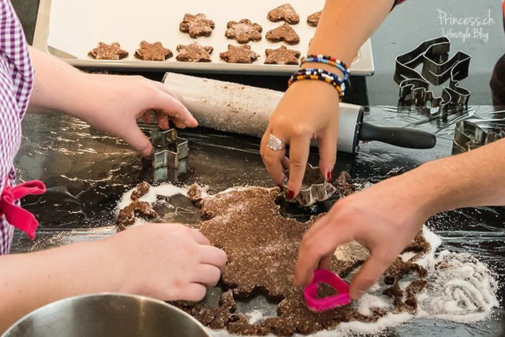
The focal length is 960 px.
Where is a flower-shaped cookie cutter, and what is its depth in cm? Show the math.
Location: (312, 187)
Endpoints: (282, 187), (336, 188)
Span in the image = √((336 - 282)² + (188 - 187)²) = 54 px
True span ≈ 5.7 cm
Distance from the camera = focal length · true span / span in the image = 960 · 5.7 / 54 = 101.3 cm
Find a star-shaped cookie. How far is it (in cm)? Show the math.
Location: (239, 54)
Endpoints: (219, 54), (259, 54)
Span in the image = 259 - 219 = 40 px
True span ≈ 5.1 cm
Distance from the camera = focal length · true span / span in the image = 960 · 5.1 / 40 = 122.4 cm
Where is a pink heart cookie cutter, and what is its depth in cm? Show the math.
Location: (328, 300)
Endpoints: (305, 297), (348, 286)
Span in the image = √((348 - 305)² + (297 - 286)²) = 44 px
True span ≈ 4.1 cm
Distance from the camera = focal length · true span / span in the image = 960 · 4.1 / 44 = 89.5 cm
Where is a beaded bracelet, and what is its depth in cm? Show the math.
Location: (320, 77)
Endpoints: (295, 73), (345, 85)
Span in the image = √((345 - 295)² + (85 - 73)²) = 51 px
True span ≈ 5.2 cm
Distance from the camera = focal length · true span / span in the image = 960 · 5.2 / 51 = 97.9 cm
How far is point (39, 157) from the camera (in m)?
1.077
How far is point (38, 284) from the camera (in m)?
0.804
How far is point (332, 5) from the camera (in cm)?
99.4
